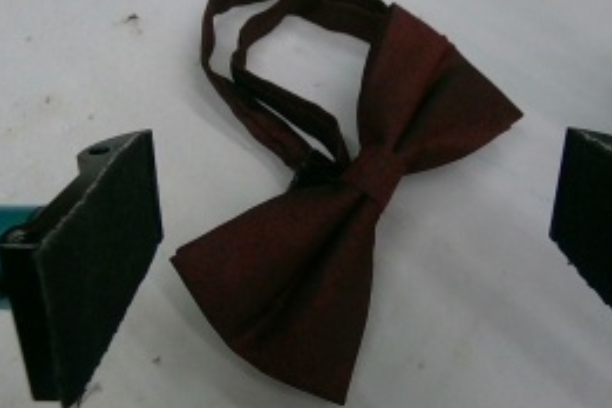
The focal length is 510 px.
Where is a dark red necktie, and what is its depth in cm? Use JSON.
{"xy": [275, 270], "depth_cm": 13.8}
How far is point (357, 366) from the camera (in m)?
0.143
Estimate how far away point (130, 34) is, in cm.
21.5
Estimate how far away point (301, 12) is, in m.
0.214
